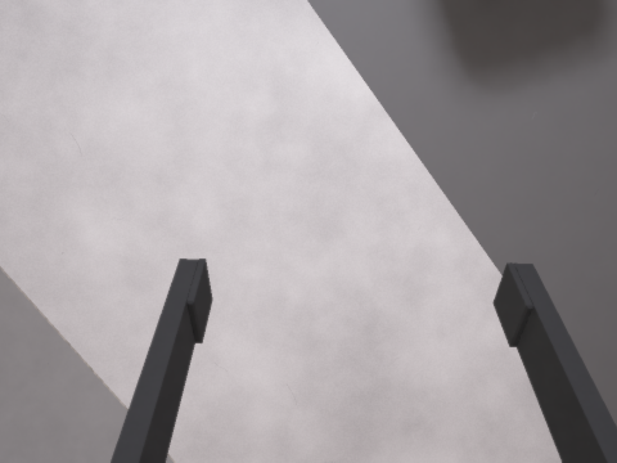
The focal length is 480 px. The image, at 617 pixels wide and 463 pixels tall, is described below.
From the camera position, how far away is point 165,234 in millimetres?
259

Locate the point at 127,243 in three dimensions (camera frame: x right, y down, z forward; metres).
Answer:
(-0.095, 0.006, 0.258)

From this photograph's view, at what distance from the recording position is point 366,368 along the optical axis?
10.48 inches

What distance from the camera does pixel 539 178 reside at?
0.873ft

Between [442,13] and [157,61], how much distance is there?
15.4 centimetres

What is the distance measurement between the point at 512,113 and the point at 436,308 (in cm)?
11.5

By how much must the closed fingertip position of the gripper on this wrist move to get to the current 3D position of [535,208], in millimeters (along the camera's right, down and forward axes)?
(115, -24, 151)

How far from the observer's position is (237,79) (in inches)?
10.14

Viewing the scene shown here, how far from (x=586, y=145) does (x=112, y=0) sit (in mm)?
267

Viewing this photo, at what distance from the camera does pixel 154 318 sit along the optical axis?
26.0 centimetres

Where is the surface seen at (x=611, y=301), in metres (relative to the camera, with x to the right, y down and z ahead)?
(0.171, 0.040, 0.270)

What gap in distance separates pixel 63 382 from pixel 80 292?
81.9 cm

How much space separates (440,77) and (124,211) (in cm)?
18.4

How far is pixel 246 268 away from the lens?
10.29 inches

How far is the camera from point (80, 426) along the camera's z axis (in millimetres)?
953

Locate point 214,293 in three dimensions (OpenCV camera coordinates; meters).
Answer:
(-0.051, 0.033, 0.261)

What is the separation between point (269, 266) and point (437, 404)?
0.397 feet

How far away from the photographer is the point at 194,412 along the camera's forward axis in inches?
10.36

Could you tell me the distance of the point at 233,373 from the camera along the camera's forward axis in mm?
263
